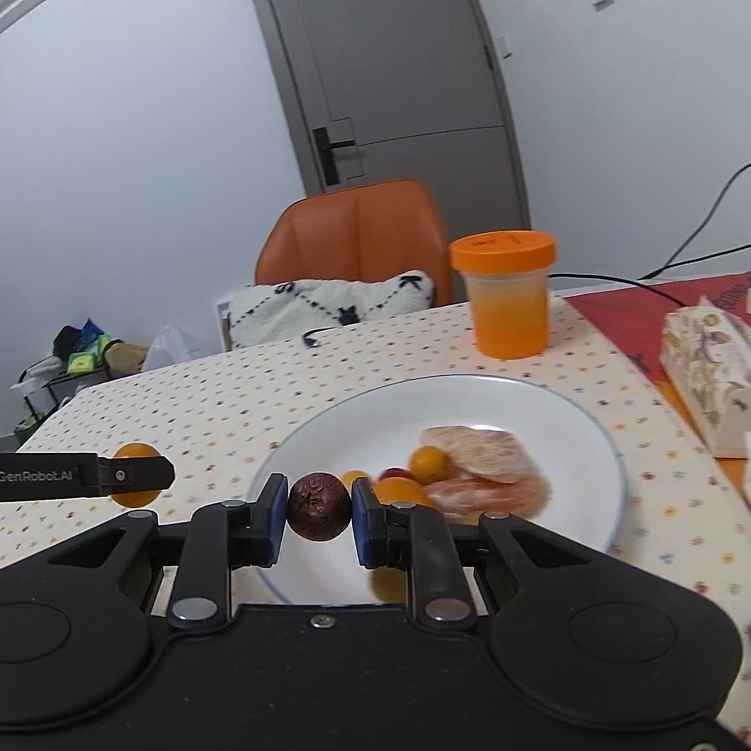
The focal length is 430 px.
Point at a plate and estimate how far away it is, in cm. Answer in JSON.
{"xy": [582, 422], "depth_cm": 21.9}
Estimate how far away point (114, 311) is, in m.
1.84
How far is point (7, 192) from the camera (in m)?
1.56
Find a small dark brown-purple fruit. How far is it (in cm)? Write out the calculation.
Position in the image: (318, 507)
Opposite edges: (318, 472), (318, 541)
Size in pixels = 541 - 472 = 69 px
True size ≈ 2.1 cm
Distance from the camera = focal length × true size / size in pixels = 430 × 2.1 / 69 = 13.1 cm
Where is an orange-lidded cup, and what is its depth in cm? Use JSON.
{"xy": [507, 295], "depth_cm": 34.9}
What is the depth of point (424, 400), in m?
0.30
